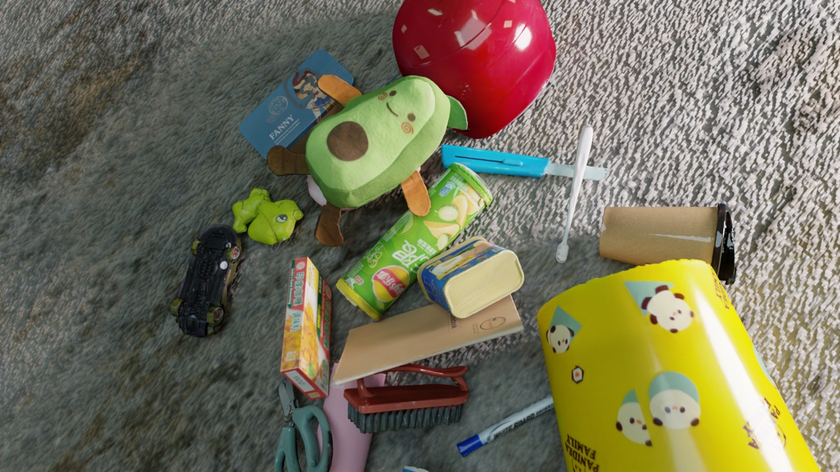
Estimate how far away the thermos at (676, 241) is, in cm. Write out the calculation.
Edge pixels: (599, 247), (734, 243)
Actual size parallel to the image plane ~ 15.3 cm
Size in pixels = sqrt((734 - 599)**2 + (247 - 243)**2) = 135 px
Focal length ~ 600 px
Distance = focal length * actual size / size in pixels = 600 * 15.3 / 135 = 68.0 cm
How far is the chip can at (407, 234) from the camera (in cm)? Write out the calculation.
Edge pixels: (478, 177), (353, 305)
Actual size parallel to the image plane ~ 22.5 cm
Size in pixels = sqrt((478 - 353)**2 + (305 - 177)**2) = 179 px
Distance = focal length * actual size / size in pixels = 600 * 22.5 / 179 = 75.4 cm
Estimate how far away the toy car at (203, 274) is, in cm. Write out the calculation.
Edge pixels: (227, 225), (190, 336)
Actual size parallel to the image plane ~ 16.0 cm
Size in pixels = sqrt((227 - 190)**2 + (336 - 225)**2) = 117 px
Distance = focal length * actual size / size in pixels = 600 * 16.0 / 117 = 82.1 cm
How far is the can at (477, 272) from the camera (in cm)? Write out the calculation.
Edge pixels: (428, 300), (515, 253)
Actual size parallel to the image plane ~ 11.5 cm
Size in pixels = sqrt((515 - 428)**2 + (300 - 253)**2) = 99 px
Distance = focal length * actual size / size in pixels = 600 * 11.5 / 99 = 69.7 cm
